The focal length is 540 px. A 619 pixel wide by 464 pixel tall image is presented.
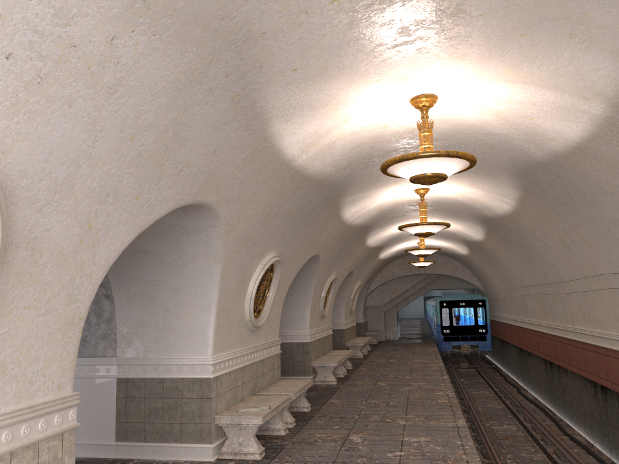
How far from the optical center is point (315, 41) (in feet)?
13.7

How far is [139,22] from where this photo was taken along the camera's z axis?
303cm

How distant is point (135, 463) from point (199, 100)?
15.2 ft

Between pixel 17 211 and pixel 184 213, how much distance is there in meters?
2.59

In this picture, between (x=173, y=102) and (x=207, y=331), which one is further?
(x=207, y=331)

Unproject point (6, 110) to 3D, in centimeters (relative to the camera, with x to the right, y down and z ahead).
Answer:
(-155, -62, 274)

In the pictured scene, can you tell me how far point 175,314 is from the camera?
6.75 m

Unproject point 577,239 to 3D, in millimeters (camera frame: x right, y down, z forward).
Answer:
(4350, 123, 8699)

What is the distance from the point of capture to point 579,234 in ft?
27.7

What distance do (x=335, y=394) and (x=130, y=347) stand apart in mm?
5253

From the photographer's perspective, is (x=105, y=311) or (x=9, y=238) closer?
(x=9, y=238)

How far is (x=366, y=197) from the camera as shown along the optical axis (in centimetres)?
999

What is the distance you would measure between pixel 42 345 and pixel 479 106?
4.87m

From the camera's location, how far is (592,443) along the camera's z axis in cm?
1021

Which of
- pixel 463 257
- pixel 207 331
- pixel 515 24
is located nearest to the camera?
pixel 515 24

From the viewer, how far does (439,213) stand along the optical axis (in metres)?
13.3

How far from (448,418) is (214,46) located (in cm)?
691

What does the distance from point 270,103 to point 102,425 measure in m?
4.71

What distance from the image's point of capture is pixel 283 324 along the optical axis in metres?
12.6

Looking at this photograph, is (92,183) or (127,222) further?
(127,222)

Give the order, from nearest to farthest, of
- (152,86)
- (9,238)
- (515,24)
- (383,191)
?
(9,238), (152,86), (515,24), (383,191)

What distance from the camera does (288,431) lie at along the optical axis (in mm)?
7821

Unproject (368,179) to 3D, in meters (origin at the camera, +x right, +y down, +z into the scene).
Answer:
(0.97, -0.86, 8.84)
